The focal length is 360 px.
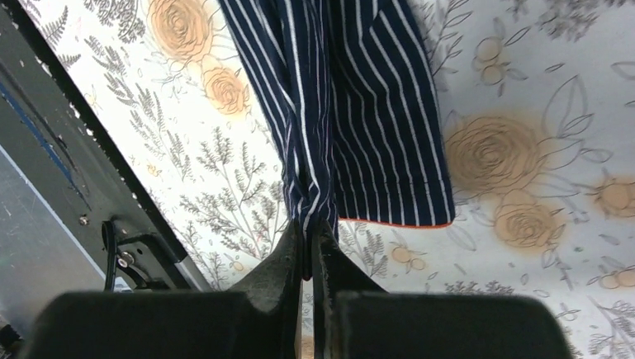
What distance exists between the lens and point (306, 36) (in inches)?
5.05

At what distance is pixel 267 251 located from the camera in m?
0.254

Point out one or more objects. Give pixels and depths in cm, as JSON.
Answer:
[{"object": "black rail", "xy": [56, 139], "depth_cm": 28.1}, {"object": "underwear", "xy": [370, 106], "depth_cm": 16.7}]

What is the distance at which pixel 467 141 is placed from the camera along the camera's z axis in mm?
167

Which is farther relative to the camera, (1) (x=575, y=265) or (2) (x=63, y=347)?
(1) (x=575, y=265)

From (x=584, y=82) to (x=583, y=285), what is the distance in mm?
105

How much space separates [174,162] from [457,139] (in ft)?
0.593

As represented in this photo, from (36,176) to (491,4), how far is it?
36.8 centimetres

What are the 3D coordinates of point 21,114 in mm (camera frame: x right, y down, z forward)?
(-235, -52, 276)

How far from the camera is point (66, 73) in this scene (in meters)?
0.243

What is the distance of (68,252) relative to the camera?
363mm

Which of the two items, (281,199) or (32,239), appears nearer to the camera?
(281,199)

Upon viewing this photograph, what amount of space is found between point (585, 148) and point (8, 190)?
46.1 cm

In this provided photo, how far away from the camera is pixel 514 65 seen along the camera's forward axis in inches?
5.72

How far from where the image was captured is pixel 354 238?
0.720ft

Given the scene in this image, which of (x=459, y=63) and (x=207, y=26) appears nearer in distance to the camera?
(x=459, y=63)

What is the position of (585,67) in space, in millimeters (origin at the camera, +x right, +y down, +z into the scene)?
(102, -43, 137)

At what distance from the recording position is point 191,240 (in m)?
0.281
